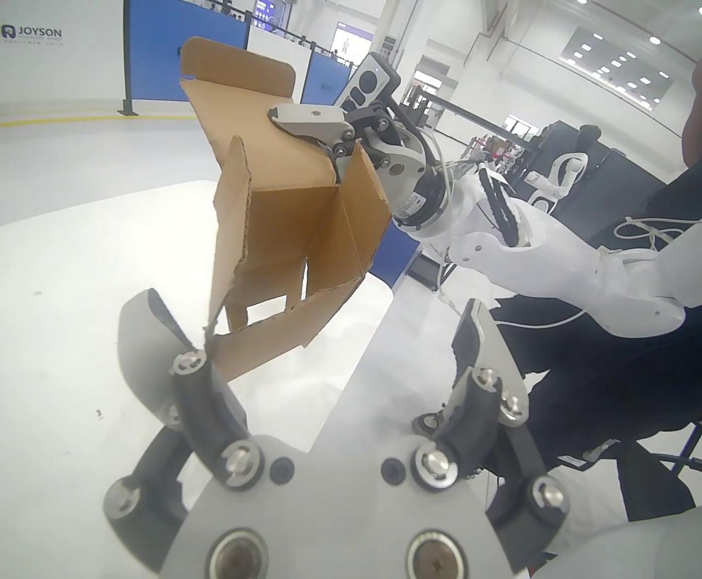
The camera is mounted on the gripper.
[request] whats closer to the camera point (96, 488) or point (185, 34)
Answer in JSON.
[reply] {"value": "point (96, 488)"}
[request] whats closer to the camera point (524, 194) or point (448, 86)
Answer in JSON.
[reply] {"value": "point (524, 194)"}
[request] whats closer to the camera point (526, 143) or point (540, 279)
Answer in JSON.
[reply] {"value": "point (540, 279)"}
